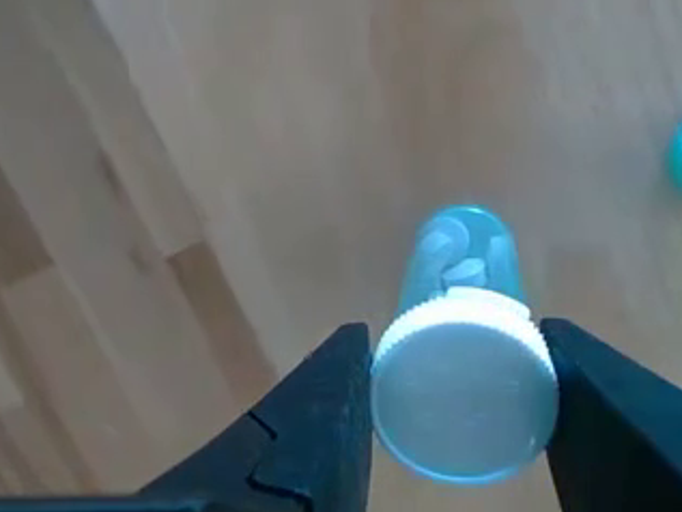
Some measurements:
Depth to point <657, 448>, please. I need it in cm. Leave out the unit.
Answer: 6.5
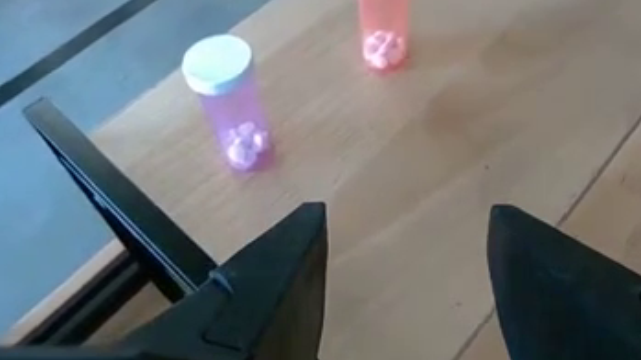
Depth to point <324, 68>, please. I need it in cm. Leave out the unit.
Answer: 30.0
